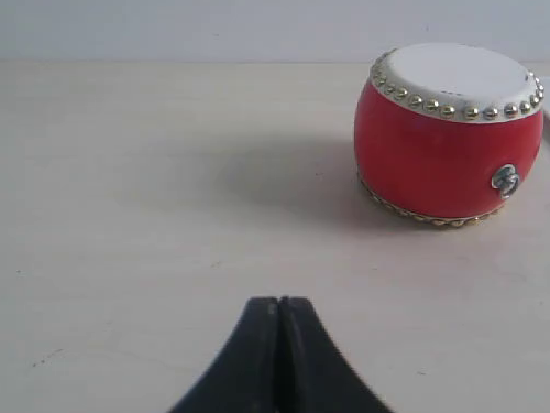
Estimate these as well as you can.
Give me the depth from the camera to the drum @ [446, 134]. 35.4 centimetres
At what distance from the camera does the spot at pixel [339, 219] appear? 41.7 centimetres
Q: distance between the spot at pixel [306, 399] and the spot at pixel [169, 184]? 38.6 centimetres
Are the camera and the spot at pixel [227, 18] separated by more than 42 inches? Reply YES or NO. NO
